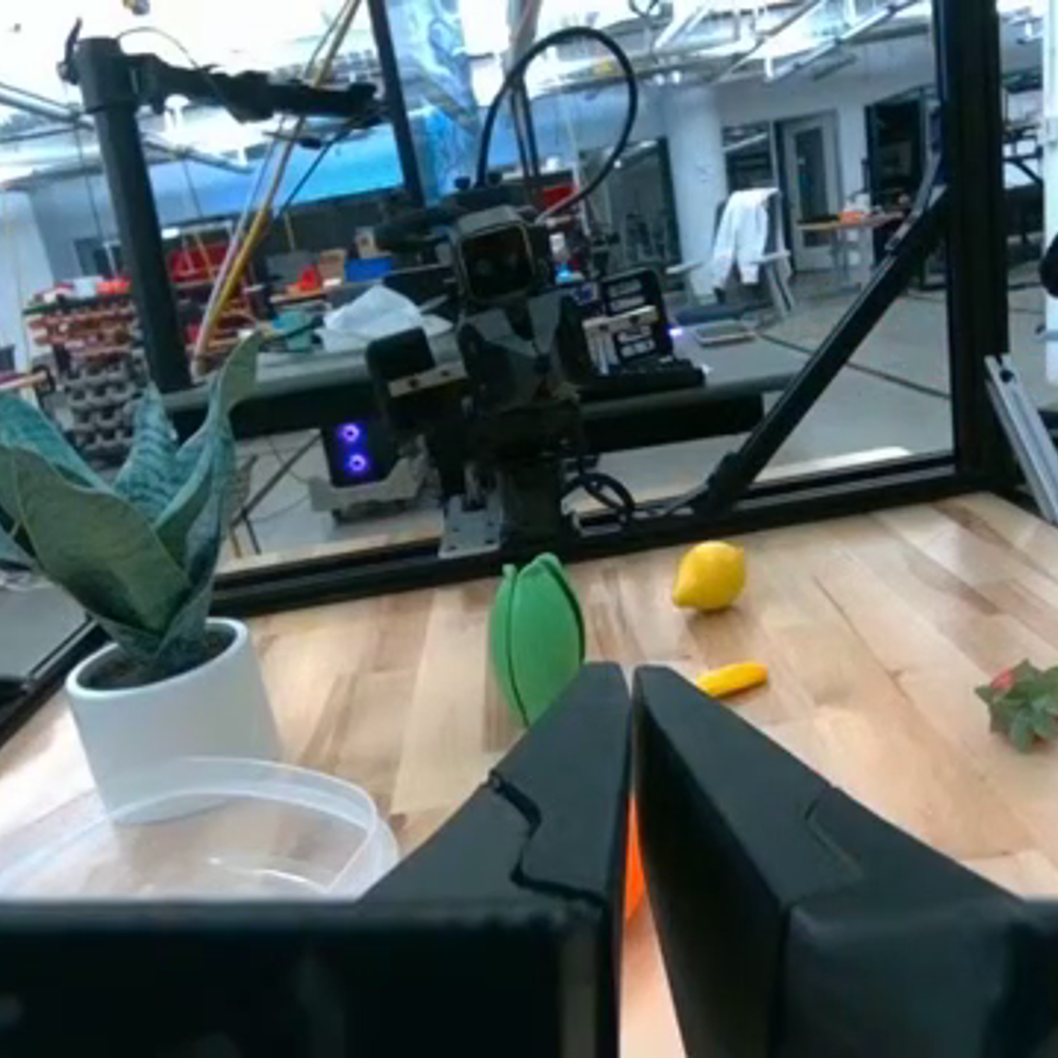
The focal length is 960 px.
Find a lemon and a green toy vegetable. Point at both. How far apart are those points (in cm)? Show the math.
Lemon: at (712, 574), depth ≈ 58.5 cm
Green toy vegetable: at (1024, 695), depth ≈ 42.2 cm
Offset across the image ≈ 12.0 cm
Depth offset = 58.5 − 42.2 = 16.3 cm
Straight-line distance = √(offset across the image² + depth offset²) = √(12.0² + 16.3²) = 20.2 cm
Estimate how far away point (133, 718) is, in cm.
46.2
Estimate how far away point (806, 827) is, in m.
0.067
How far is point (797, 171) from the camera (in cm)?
456.6
